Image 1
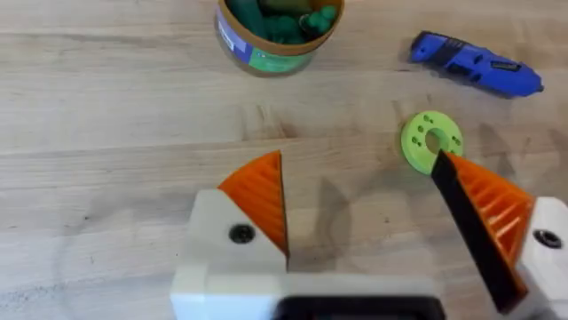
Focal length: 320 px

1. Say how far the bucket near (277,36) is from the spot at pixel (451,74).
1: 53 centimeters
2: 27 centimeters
2
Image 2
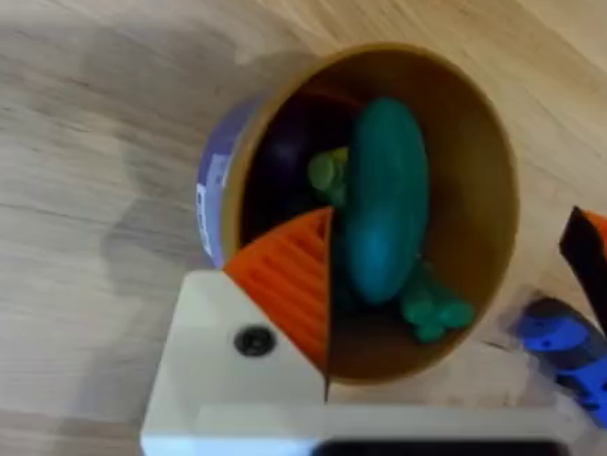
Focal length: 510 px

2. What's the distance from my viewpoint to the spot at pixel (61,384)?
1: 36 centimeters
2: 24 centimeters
2
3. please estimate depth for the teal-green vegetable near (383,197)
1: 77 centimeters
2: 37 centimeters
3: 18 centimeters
3
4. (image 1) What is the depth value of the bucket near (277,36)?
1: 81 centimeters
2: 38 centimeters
2
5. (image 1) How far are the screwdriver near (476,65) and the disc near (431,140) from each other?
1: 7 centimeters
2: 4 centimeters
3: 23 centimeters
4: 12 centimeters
4
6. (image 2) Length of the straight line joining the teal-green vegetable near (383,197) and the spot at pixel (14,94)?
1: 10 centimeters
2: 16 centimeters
2
